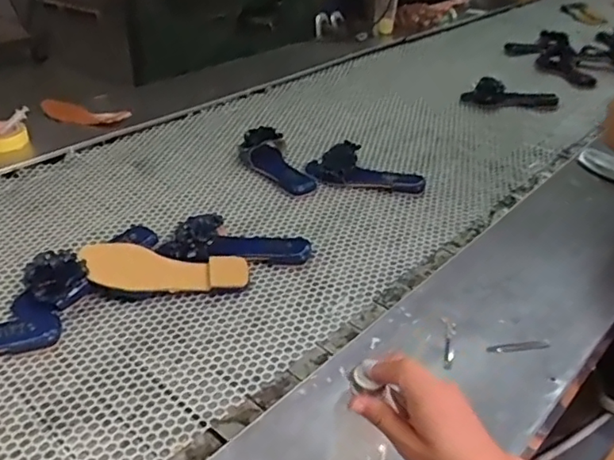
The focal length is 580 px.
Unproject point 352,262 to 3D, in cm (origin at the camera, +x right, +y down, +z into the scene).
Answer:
(7.9, 5.5, 99.6)

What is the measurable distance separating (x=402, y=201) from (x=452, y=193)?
0.109m

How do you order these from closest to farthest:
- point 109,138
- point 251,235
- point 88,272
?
point 88,272
point 251,235
point 109,138

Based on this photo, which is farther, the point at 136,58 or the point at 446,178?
the point at 136,58

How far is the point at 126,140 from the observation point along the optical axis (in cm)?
137.3

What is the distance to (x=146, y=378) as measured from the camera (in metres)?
0.762

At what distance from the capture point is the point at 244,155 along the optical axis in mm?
1301

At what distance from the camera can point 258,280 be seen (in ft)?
3.097

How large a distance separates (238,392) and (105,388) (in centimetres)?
17.3

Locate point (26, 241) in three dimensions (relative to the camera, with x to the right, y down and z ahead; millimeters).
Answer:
(-508, 21, 1048)

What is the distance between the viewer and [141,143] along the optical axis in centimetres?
137.1

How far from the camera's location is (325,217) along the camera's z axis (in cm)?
112.4

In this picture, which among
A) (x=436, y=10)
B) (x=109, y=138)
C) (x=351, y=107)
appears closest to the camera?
(x=109, y=138)

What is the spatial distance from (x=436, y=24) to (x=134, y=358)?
1990 mm

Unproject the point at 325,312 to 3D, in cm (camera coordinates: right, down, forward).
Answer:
(2.8, 12.6, 88.1)

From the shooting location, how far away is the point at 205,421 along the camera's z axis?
71.2 centimetres

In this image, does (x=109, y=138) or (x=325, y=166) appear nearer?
(x=325, y=166)

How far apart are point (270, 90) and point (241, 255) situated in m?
0.823

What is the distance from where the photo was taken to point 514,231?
39.28 inches

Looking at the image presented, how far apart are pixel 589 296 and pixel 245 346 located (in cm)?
50.9

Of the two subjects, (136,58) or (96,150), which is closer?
(96,150)

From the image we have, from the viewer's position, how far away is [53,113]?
4.700 ft

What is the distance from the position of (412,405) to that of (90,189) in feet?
3.040
